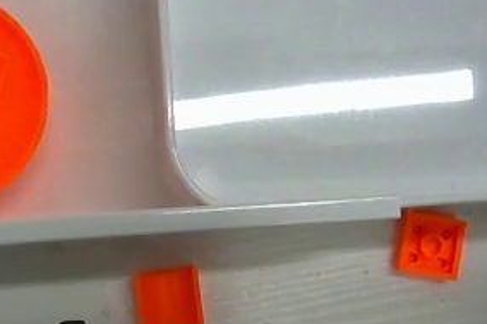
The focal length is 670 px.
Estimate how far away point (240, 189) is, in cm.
16.9
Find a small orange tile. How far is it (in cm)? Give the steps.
Pixel: (431, 237)
Edge pixels: (425, 277), (435, 213)
Size in pixels = √((435 − 425)² + (277 − 213)²) = 65 px
Actual size ≈ 1.7 cm
Distance = focal length × actual size ÷ size in pixels = 670 × 1.7 ÷ 65 = 17.5 cm
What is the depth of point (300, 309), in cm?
17.3
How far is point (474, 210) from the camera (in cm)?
17.6
